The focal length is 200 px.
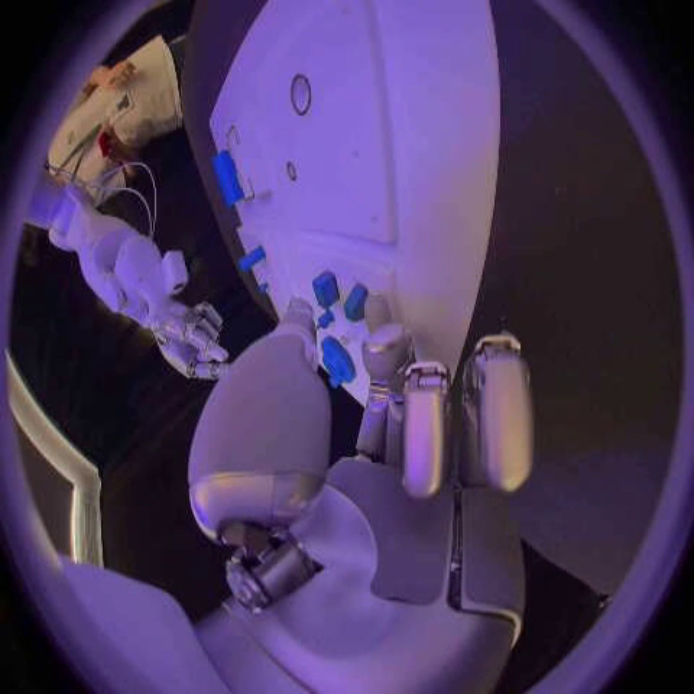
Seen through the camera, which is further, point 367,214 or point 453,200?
point 367,214

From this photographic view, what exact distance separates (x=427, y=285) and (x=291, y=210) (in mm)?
133

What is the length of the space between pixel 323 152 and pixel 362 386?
0.735 ft

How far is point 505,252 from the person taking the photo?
0.225ft

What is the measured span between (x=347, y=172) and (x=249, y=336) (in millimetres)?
1127

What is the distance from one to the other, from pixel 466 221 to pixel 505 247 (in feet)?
0.07

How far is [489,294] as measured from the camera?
0.277ft

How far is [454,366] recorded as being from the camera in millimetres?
126

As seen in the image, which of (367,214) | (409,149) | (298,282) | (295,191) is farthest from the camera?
(298,282)

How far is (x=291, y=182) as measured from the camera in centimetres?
13.6

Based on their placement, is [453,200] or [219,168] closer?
[453,200]

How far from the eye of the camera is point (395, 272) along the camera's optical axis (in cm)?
12.0

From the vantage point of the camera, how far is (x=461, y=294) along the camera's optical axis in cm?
9.5

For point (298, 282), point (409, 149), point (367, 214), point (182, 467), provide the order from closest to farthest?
point (409, 149) → point (367, 214) → point (298, 282) → point (182, 467)

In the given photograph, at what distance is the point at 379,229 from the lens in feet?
0.34

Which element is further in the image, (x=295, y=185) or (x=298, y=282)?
(x=298, y=282)

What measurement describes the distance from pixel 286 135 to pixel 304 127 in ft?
0.08

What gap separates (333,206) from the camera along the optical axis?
0.12 metres

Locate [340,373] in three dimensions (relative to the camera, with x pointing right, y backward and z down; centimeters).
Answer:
(-1.1, -26.0, 2.9)

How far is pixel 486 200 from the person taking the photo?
0.06 metres

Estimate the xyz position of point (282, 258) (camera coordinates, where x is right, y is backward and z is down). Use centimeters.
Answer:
(-8.3, -22.9, -8.8)

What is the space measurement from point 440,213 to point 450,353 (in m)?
0.07

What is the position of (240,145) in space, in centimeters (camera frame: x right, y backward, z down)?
(-10.7, -13.7, -15.9)
